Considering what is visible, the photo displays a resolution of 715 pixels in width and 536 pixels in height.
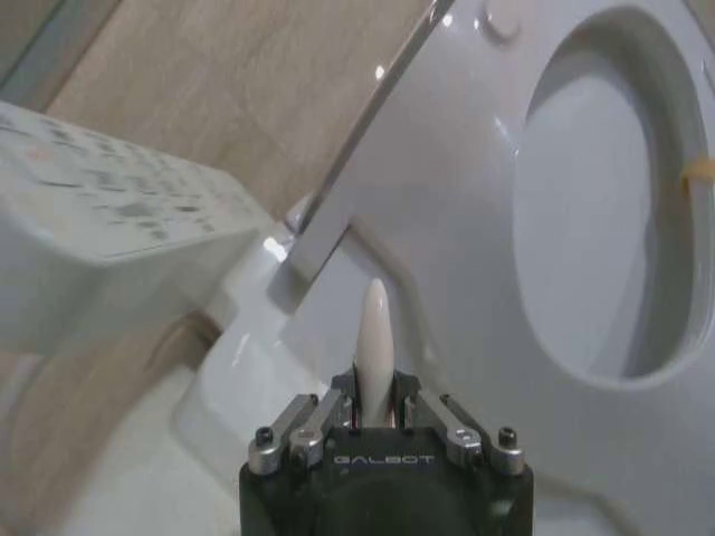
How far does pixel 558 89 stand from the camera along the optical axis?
1.159 feet

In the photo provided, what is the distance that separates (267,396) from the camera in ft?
0.82

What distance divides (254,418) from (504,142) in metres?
0.22

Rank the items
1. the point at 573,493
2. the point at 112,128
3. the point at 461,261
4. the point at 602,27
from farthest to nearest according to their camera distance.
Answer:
the point at 112,128 → the point at 602,27 → the point at 573,493 → the point at 461,261

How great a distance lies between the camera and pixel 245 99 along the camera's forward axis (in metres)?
0.53

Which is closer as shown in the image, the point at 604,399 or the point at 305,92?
the point at 604,399

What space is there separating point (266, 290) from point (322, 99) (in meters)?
0.34

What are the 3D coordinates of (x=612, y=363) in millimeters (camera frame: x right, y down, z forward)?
(253, 67, 358)

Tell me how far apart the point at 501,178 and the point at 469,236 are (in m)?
0.04

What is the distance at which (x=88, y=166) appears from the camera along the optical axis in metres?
0.15

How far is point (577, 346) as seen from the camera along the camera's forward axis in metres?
0.36

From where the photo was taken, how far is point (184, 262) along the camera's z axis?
0.19 meters

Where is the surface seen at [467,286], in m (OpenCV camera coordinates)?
(0.077, 0.007, 0.255)

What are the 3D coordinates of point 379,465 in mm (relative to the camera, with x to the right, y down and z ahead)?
(7, 46, 117)

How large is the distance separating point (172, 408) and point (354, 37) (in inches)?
19.33

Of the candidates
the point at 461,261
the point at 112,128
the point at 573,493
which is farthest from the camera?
the point at 112,128

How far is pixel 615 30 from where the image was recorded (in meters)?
0.37

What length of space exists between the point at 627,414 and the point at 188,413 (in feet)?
1.04

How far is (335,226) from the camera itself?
0.27 metres

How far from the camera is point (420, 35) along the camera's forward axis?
9.73 inches

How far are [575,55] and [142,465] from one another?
0.45m

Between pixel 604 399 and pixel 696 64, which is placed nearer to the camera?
pixel 604 399

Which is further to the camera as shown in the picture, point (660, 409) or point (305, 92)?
point (305, 92)
